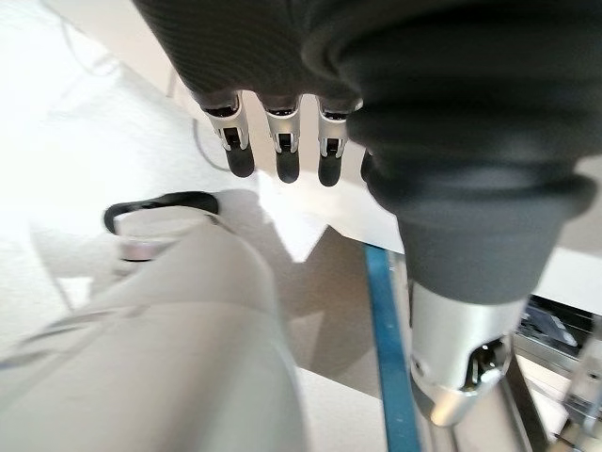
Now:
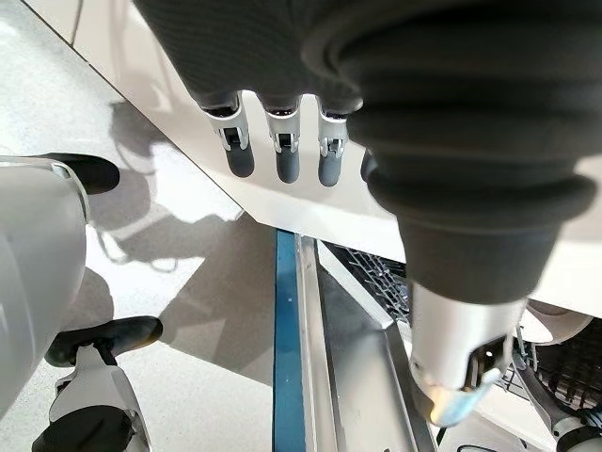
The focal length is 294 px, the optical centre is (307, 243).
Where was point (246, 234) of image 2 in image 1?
[333, 247]
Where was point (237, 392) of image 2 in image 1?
[335, 398]
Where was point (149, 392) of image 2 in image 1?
hidden
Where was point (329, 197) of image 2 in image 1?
hidden
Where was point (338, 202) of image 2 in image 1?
hidden
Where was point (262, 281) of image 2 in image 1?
[351, 290]
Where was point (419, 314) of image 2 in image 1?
on the gripper
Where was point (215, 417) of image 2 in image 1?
[316, 422]
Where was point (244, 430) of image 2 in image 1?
[344, 435]
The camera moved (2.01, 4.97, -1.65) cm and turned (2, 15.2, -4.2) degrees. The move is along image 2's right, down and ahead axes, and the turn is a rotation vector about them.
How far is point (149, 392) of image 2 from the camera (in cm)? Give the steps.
Same point in image 1: hidden, so can't triangulate
Estimated depth ≈ 66.5 cm
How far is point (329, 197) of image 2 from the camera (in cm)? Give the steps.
Same point in image 1: hidden, so can't triangulate
Estimated depth ≈ 33.3 cm
